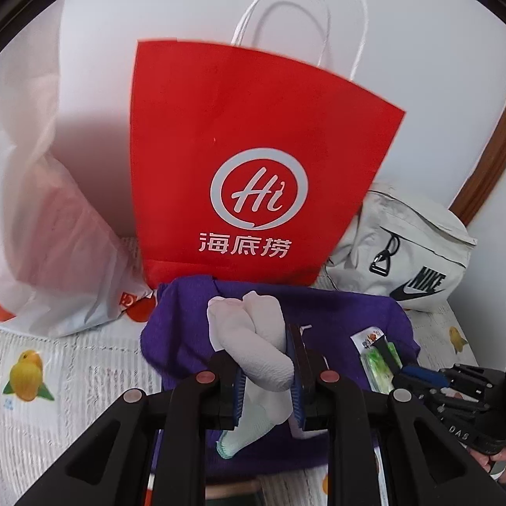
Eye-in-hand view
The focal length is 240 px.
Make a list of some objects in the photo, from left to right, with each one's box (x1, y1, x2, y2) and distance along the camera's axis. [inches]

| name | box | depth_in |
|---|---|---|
| red paper bag | [131, 40, 404, 287] | 7.0 |
| purple cloth | [141, 276, 420, 479] | 8.9 |
| white Nike bag | [326, 183, 476, 311] | 12.3 |
| green snack packet | [351, 327, 402, 394] | 10.3 |

